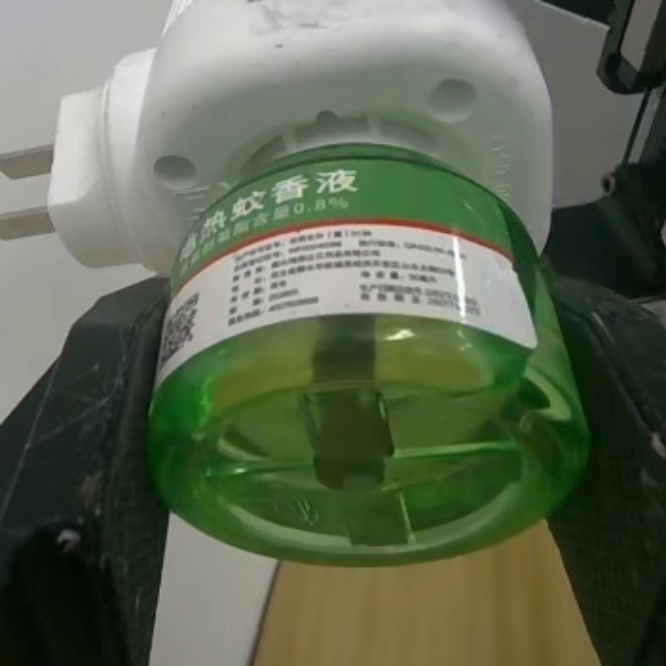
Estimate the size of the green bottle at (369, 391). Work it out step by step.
True span: about 4.3 cm
Edge pixels: (369, 147), (369, 564)
Span in pixels = 564 - 147 = 417 px
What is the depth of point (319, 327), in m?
0.061
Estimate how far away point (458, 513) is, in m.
0.073
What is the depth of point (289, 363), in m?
0.060
